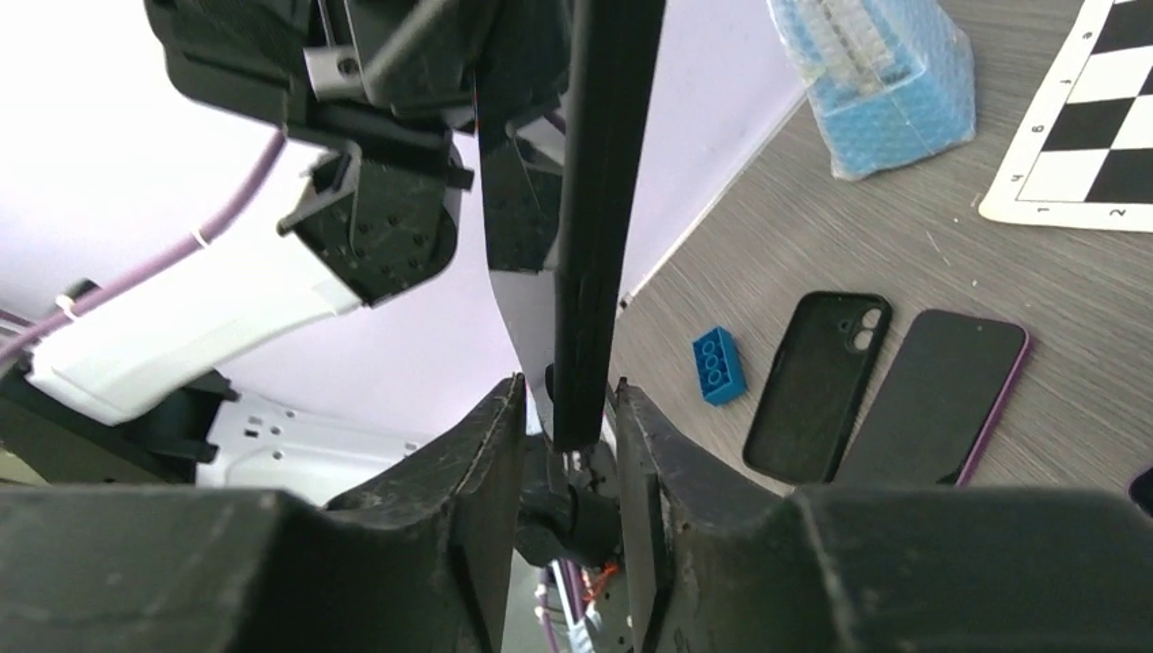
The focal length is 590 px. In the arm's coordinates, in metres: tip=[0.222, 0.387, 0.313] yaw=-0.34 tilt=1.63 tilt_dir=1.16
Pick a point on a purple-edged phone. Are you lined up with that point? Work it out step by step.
Purple-edged phone: pixel (955, 370)
Going straight down, the gripper lands at: (1016, 642)
Offset right in the image ≈ 0.041 m, ignoring height (the point only appears left of the landing spot because of the viewpoint)
Offset up in the image ≈ 0.142 m
Image right, in the arm's axes = (cos(yaw), sin(yaw)) = (cos(-0.34), sin(-0.34)) = (0.943, -0.333)
Image up, in the arm's axes = (-sin(yaw), cos(yaw)) = (0.333, 0.943)
Move = offset right × image right + offset up × image up = 0.041 × (0.943, -0.333) + 0.142 × (0.333, 0.943) = (0.086, 0.120) m
Goal = tip + move = (0.222, 0.387) + (0.086, 0.120) = (0.308, 0.507) m
Length of the move = √(0.086² + 0.120²) = 0.148 m
Lined up (within 0.02 m)? 0.148 ≥ 0.02, so no
